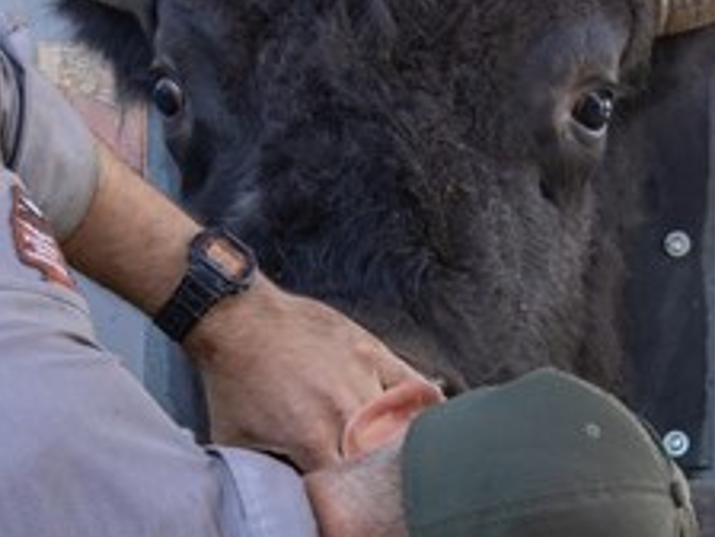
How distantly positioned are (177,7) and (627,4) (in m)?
0.66

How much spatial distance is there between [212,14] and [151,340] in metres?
0.85

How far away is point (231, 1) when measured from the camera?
11.3ft

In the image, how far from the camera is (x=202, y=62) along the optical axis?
349cm

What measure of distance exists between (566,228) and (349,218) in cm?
48

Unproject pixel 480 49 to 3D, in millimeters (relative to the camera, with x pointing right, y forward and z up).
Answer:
(168, 3335, 300)

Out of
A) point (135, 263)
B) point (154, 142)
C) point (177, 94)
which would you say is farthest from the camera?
point (154, 142)

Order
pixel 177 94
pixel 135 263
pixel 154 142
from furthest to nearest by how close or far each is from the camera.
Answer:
pixel 154 142, pixel 177 94, pixel 135 263

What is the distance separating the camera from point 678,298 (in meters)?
4.05

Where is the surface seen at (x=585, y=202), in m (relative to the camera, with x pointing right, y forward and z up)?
(0.33, 3.57, 0.10)

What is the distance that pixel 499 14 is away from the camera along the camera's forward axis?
3.37 meters

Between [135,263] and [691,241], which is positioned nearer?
[135,263]

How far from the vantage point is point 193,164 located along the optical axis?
3.56m

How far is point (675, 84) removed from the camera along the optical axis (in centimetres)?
385

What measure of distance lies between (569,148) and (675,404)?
0.74 meters

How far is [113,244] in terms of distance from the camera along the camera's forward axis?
292 centimetres

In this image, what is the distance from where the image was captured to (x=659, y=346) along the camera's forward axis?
4.06 meters

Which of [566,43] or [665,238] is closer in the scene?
[566,43]

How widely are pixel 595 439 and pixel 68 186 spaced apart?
1.01 metres

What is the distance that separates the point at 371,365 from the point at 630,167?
1.21 metres

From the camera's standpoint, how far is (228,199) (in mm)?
3341

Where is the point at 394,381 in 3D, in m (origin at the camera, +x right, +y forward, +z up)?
(0.04, 2.71, -0.13)

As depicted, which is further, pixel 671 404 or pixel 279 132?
pixel 671 404
